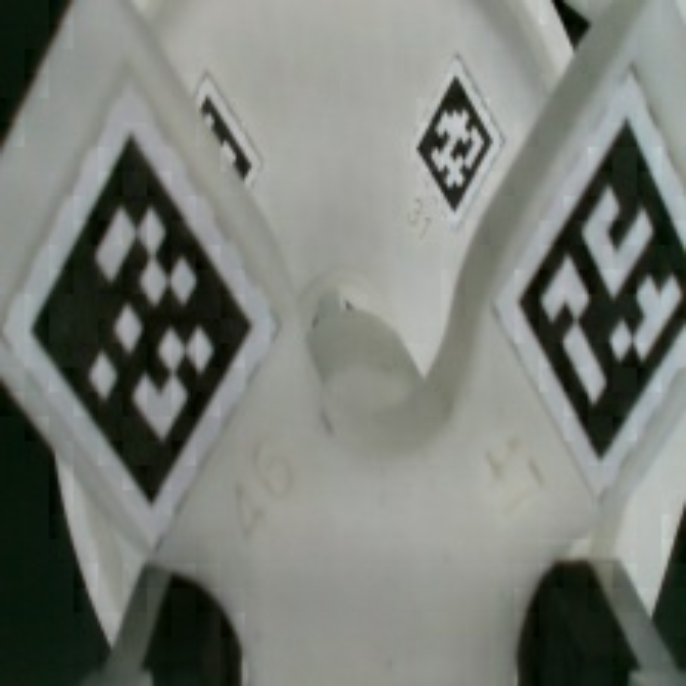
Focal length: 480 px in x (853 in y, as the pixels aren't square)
farthest of the point at (x=451, y=546) and the point at (x=255, y=176): The point at (x=255, y=176).
the point at (x=292, y=494) distance from lens: 0.070 meters.
the point at (x=494, y=50) camera distance: 0.176 meters.
depth to the point at (x=641, y=38): 0.059 meters.
3D distance between the point at (x=641, y=38) and the point at (x=255, y=176): 0.136 meters.
depth at the point at (x=601, y=96): 0.061 meters.
Euclidean distance the point at (x=601, y=96) to the point at (x=258, y=240): 0.045 meters.
range the point at (x=451, y=546) to the point at (x=494, y=50): 0.133 meters.
